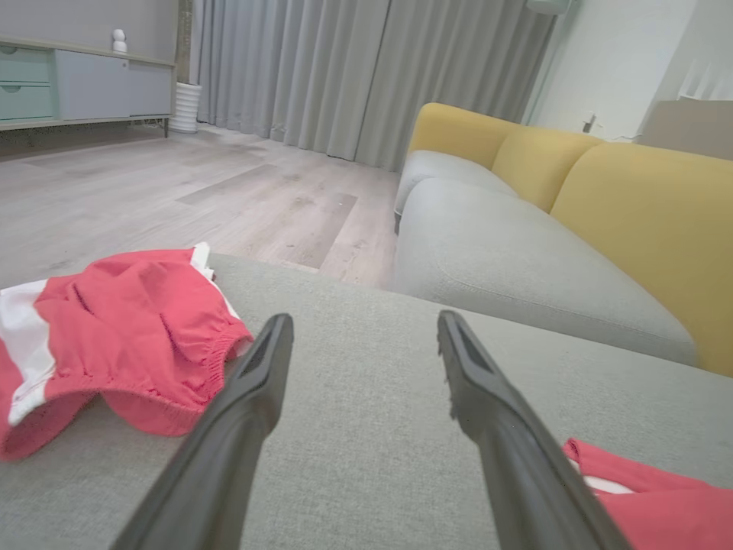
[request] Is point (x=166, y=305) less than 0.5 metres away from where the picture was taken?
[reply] Yes.
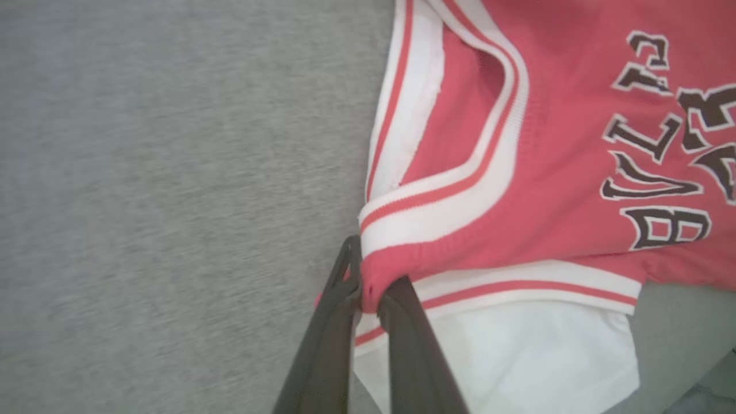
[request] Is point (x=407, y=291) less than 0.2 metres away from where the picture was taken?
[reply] Yes.
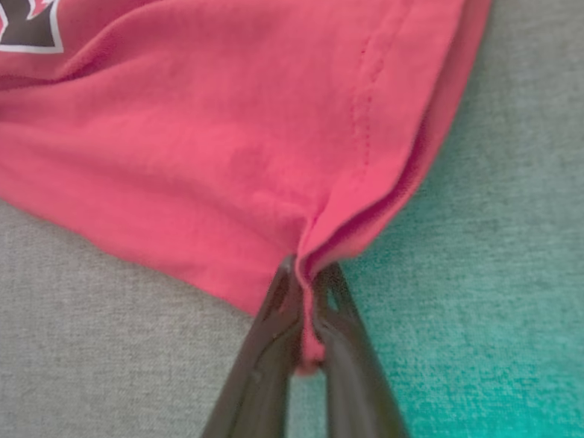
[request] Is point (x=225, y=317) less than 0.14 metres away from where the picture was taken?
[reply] Yes.
